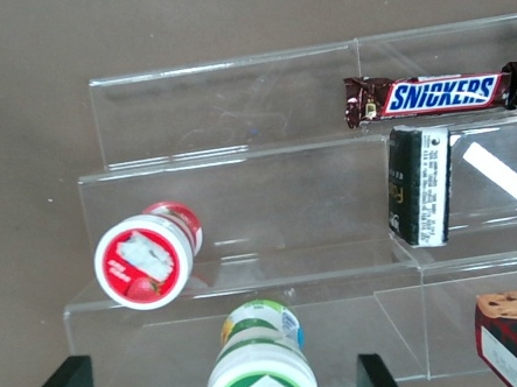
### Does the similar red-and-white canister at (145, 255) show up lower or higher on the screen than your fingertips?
higher

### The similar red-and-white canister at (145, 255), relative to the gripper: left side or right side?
left

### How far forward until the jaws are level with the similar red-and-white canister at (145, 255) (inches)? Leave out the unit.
4.1

